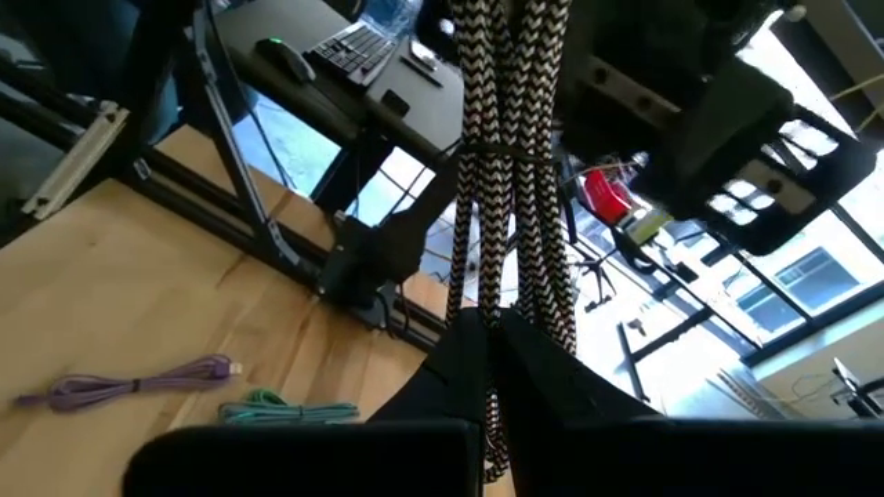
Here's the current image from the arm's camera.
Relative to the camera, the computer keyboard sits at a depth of 1.127 m.
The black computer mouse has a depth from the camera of 0.894 m.
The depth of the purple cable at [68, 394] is 0.398 m.
